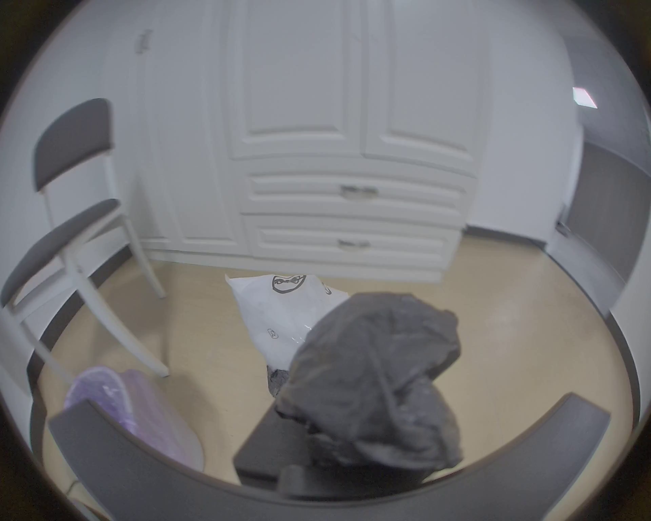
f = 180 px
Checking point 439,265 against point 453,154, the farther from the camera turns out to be point 439,265.
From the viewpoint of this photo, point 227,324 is 51 cm away.
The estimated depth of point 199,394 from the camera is 32 cm.
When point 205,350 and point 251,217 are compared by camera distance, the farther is point 251,217.
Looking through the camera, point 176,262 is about 76 cm away.
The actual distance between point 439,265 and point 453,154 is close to 40 cm.
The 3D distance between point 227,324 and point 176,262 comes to 58 cm.
